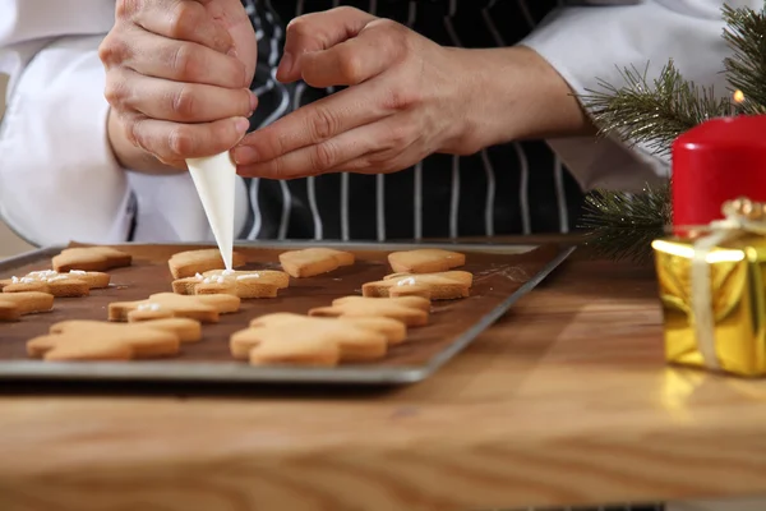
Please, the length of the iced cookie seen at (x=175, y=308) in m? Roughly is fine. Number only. 0.07
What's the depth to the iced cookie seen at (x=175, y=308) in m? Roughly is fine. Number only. 0.96
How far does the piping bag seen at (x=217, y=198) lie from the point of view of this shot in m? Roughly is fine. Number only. 1.09
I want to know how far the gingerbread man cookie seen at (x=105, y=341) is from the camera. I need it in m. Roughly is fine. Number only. 0.88
